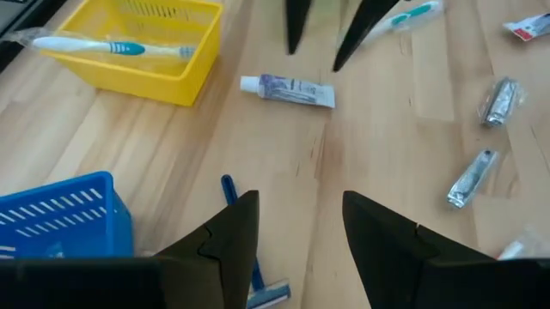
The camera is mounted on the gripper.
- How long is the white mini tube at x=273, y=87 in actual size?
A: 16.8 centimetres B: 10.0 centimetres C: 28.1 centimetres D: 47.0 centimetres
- B: 10.0 centimetres
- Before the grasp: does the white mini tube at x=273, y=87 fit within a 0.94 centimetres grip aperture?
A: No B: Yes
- A: No
